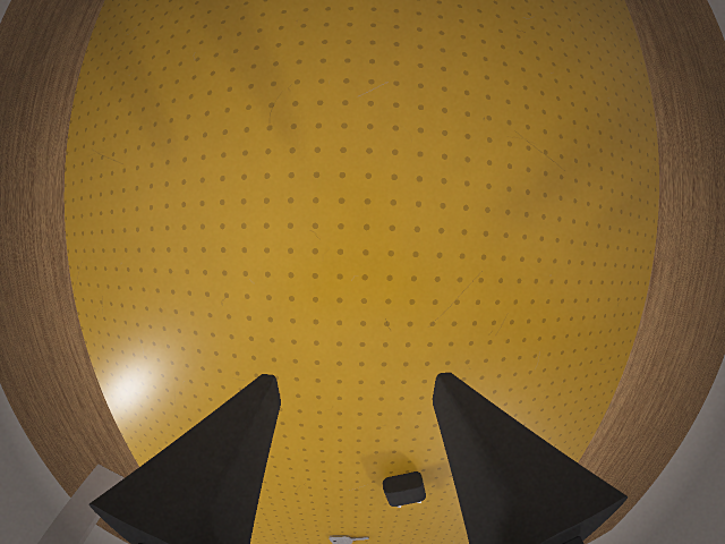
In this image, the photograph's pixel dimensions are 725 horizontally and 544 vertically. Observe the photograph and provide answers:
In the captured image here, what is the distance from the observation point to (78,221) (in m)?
0.15

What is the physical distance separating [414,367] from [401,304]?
0.149ft

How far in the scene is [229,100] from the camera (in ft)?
0.45

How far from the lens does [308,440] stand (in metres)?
0.19

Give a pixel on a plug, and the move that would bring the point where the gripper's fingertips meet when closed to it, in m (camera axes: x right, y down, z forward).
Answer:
[404, 489], offset (0.037, 0.125, 0.070)

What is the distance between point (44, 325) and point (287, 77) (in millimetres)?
2274

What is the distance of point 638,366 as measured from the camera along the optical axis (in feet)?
3.76

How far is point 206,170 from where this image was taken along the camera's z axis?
146 millimetres

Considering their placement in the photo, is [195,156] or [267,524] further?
[267,524]

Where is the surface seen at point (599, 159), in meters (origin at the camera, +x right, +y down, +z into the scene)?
(0.172, -0.082, 0.146)

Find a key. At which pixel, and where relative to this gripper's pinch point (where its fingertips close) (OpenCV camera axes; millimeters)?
(344, 538), offset (-18, 255, 113)

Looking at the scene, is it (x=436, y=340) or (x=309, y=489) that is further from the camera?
(x=309, y=489)

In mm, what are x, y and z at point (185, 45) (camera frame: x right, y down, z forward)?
(-120, -153, 124)

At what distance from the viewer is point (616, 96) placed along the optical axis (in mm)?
134

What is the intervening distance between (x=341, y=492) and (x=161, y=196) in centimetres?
27.8

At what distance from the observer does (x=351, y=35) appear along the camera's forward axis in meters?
0.13

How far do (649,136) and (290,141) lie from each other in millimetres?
296

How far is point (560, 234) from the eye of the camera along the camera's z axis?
0.520 ft

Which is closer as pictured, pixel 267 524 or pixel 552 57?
pixel 552 57
